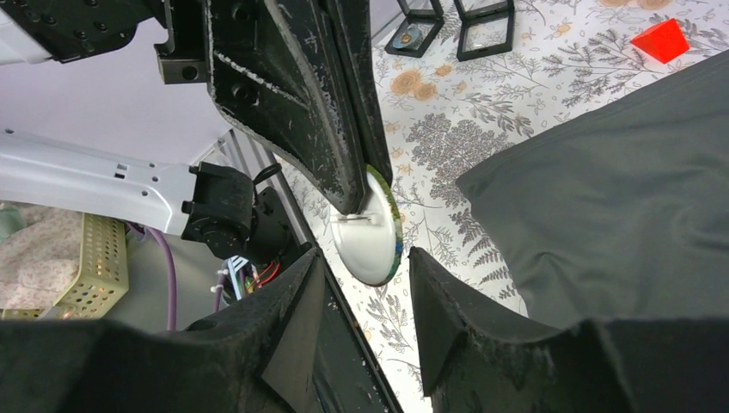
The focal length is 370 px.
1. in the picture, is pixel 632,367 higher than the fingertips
no
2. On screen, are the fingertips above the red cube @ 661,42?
no
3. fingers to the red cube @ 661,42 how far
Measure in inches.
16
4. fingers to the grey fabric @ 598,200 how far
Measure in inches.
10
